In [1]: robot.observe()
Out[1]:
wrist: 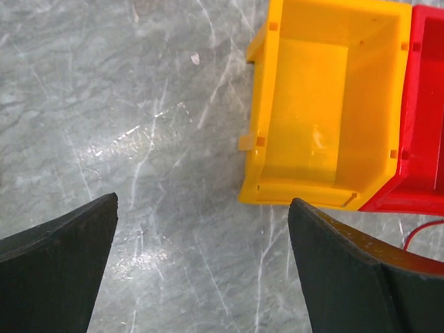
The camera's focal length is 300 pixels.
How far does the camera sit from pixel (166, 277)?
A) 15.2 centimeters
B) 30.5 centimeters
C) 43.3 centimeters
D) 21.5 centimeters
B
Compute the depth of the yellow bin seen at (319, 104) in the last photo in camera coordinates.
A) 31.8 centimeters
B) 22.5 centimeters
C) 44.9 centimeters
A
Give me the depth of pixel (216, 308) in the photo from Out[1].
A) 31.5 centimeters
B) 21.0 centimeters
A
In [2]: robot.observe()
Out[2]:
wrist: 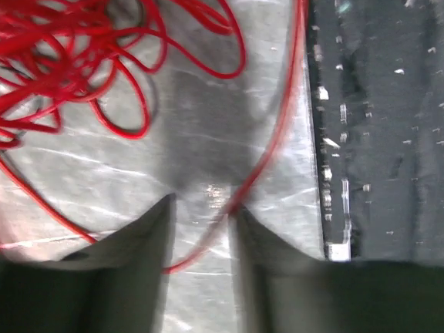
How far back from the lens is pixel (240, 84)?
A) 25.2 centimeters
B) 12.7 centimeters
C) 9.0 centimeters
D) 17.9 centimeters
B
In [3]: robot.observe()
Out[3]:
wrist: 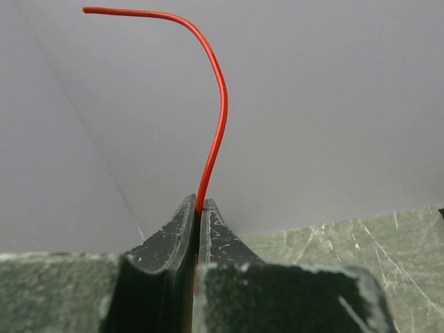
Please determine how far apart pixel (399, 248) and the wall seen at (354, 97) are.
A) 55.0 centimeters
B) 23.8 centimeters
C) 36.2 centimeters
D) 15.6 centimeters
C
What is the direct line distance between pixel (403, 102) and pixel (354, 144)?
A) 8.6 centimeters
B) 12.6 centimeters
B
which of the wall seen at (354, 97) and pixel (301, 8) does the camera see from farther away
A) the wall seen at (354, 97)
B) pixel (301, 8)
A
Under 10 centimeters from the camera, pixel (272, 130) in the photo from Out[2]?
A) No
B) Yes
A
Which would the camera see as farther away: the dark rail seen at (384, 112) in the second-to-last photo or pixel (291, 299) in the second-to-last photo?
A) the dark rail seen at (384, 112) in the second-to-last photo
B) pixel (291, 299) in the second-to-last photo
A
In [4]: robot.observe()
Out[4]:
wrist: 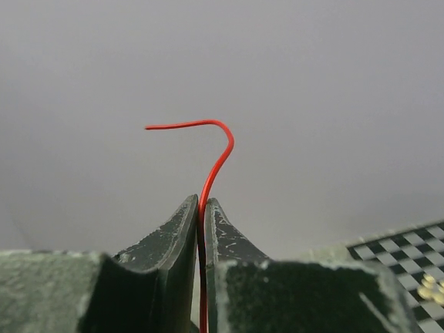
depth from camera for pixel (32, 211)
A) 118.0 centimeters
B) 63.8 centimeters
B
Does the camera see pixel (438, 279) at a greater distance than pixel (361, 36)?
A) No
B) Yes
B
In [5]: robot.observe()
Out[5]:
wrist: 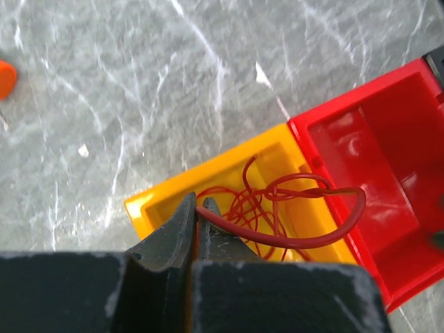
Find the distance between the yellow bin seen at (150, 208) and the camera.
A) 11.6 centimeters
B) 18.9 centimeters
B
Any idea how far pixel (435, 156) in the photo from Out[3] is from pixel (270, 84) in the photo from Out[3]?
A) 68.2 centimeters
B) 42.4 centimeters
B
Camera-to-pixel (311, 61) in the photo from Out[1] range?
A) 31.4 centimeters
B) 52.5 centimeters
A
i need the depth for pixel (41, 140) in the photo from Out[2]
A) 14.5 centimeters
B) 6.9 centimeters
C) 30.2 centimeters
A
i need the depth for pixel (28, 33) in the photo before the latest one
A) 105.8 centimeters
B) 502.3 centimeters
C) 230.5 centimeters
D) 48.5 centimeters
D
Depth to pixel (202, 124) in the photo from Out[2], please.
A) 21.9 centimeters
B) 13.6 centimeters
B
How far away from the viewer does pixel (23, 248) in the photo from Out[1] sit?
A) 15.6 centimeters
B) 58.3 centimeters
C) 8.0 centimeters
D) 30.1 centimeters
C
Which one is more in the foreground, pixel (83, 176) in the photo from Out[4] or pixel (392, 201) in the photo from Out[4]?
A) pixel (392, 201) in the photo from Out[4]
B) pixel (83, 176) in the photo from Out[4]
B
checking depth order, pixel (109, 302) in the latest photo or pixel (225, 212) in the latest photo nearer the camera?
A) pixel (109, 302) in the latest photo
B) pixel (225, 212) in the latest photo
A
